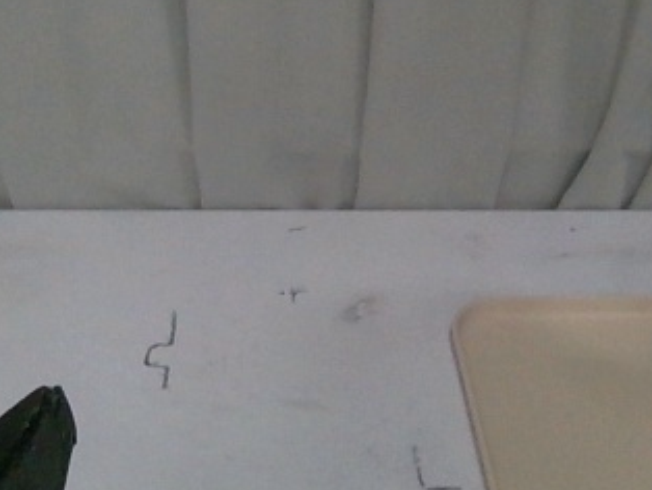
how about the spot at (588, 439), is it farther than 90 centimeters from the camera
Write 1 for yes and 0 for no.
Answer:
0
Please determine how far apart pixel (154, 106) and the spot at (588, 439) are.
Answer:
Approx. 35.0 centimeters.
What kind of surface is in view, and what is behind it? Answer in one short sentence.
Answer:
It is a white, scuffed tabletop with dark pen-like marks, with a pale grey pleated curtain or fabric behind it.
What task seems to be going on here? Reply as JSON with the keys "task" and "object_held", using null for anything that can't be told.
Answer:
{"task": null, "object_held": null}
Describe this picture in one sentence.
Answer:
A beige, tray-like item with a rounded corner is partly in view on the right of a marked white surface, with a dark gripper tip at the lower left and pale grey folds of what looks like fabric behind.
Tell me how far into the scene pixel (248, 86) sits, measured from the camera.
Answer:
Approx. 55.8 centimeters.
